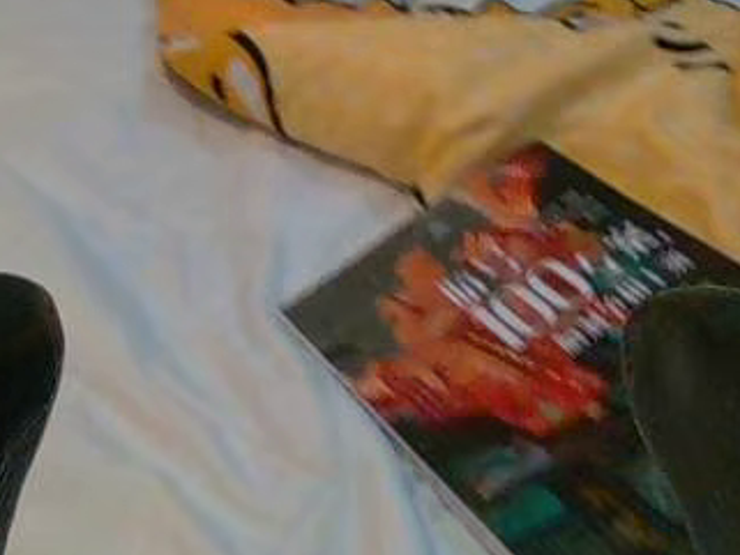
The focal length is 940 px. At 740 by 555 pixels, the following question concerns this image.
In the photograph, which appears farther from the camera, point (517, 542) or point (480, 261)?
point (480, 261)

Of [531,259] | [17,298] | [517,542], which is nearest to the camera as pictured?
[17,298]

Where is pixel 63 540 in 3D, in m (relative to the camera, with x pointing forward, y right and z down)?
(0.305, -0.101, 0.087)

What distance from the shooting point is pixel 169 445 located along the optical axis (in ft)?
1.099

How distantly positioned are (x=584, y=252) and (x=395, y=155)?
101mm

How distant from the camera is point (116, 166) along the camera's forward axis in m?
0.476

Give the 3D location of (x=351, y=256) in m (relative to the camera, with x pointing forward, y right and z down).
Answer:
(0.413, -0.008, -0.009)

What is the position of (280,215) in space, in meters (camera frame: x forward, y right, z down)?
(0.441, -0.042, -0.029)

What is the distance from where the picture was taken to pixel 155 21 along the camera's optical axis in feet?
1.988

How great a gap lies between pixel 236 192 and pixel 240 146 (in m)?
0.040

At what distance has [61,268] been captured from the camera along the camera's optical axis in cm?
41.3

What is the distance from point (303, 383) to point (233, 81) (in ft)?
0.612

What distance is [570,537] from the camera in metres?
0.299

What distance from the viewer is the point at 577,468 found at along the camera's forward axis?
315mm

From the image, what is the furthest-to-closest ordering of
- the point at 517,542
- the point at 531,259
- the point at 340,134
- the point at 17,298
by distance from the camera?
1. the point at 340,134
2. the point at 531,259
3. the point at 517,542
4. the point at 17,298

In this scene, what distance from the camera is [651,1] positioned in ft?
1.959

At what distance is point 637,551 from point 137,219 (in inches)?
10.40

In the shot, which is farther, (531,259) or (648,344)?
(531,259)

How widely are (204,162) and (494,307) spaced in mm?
186

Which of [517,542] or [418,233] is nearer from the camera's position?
[517,542]

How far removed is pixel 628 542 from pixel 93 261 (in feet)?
0.822

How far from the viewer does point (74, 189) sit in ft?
1.508

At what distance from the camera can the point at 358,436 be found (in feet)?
1.106
